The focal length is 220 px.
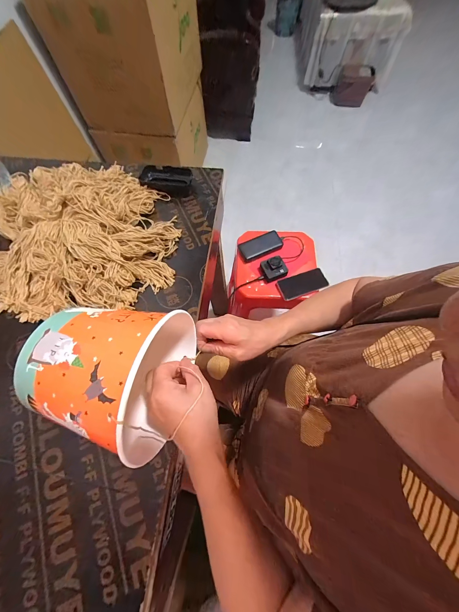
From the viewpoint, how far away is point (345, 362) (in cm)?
25.3

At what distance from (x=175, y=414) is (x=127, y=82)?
3.851 feet

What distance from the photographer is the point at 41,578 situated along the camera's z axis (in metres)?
0.255

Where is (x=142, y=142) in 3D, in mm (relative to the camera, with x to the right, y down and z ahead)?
(-428, -803, 1105)

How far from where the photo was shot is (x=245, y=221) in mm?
1762

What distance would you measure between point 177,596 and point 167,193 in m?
1.089

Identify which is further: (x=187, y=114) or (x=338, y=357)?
(x=187, y=114)

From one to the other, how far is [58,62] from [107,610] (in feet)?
4.665

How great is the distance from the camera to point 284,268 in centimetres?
76.6

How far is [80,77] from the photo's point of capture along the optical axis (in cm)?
84.6

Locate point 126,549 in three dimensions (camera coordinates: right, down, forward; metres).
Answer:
(-0.120, 0.284, 0.261)

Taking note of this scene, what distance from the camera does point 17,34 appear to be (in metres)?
0.730

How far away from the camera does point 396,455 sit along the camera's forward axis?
0.165 metres

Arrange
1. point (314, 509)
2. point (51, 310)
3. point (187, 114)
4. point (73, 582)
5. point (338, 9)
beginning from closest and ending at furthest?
1. point (314, 509)
2. point (73, 582)
3. point (51, 310)
4. point (187, 114)
5. point (338, 9)

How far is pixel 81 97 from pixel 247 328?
1.236 m

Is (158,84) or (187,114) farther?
(187,114)

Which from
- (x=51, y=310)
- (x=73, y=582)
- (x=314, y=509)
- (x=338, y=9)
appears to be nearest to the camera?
(x=314, y=509)

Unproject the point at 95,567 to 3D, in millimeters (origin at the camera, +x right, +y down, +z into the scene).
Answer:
(-153, 298, 256)

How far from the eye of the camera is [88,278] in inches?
14.66

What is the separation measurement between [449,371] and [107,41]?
1.202 metres

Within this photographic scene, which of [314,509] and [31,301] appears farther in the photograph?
[31,301]

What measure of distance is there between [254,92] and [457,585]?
2217mm

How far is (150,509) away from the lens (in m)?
0.279
